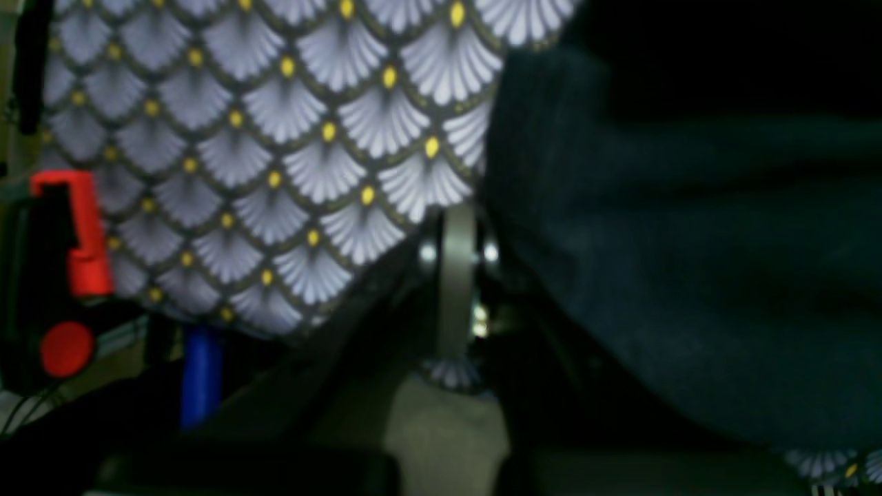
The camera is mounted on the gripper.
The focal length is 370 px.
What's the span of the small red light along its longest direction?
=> 0.024 metres
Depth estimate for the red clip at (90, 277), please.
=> 0.164 metres
